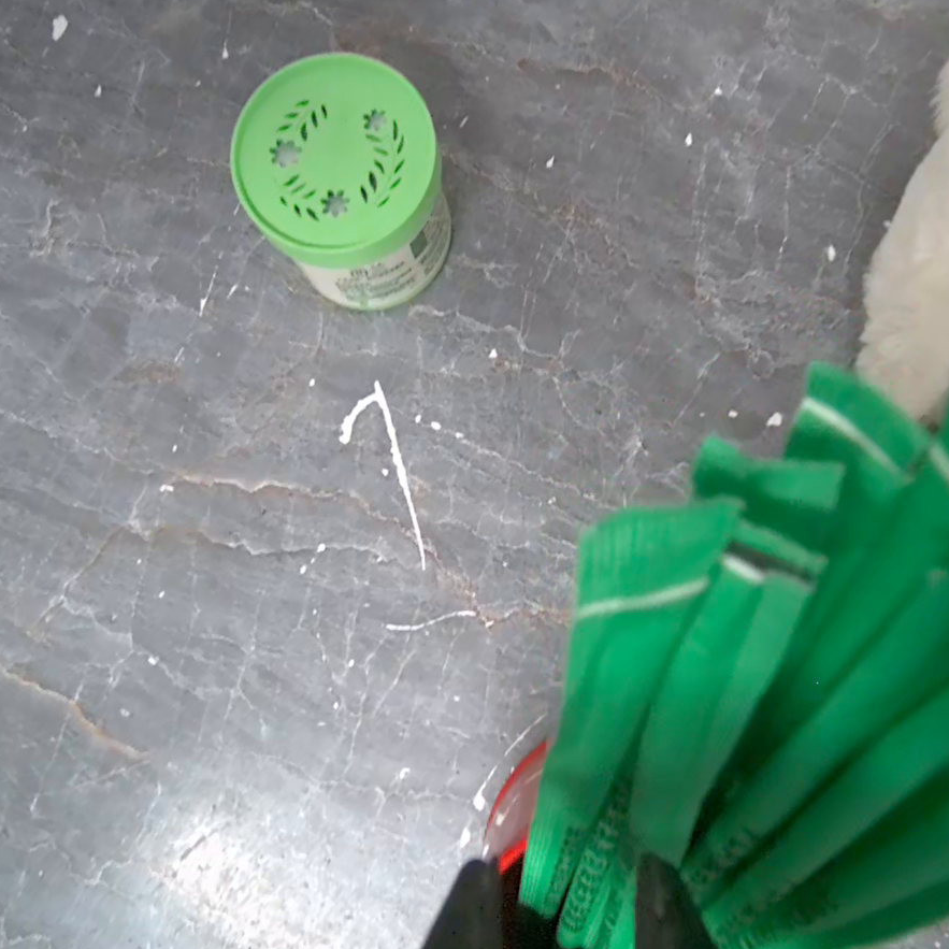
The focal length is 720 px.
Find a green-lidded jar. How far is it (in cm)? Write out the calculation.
Pixel: (331, 154)
Edges: (240, 202), (440, 165)
Size in pixels = √((440 - 240)² + (202 - 165)²) = 203 px
Actual size ≈ 6.6 cm
Depth = focal length × actual size / size in pixels = 720 × 6.6 / 203 = 23.4 cm
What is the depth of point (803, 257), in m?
0.287
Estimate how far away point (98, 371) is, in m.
0.277
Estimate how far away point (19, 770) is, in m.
0.254
